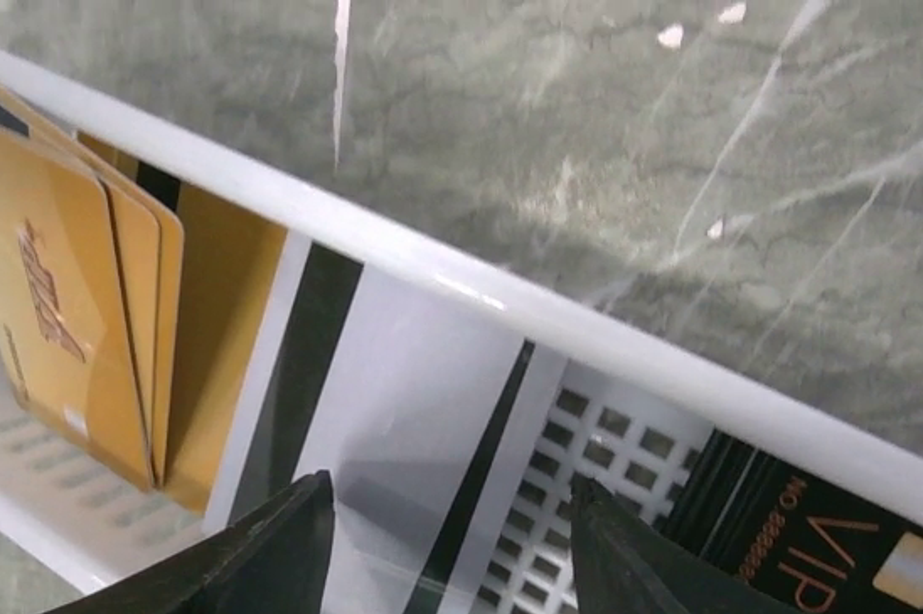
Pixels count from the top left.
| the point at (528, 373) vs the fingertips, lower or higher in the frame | Higher. |
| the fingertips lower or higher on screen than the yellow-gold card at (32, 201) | Lower. |
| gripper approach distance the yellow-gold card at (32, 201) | 5 cm. |
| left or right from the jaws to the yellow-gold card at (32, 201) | Left. |
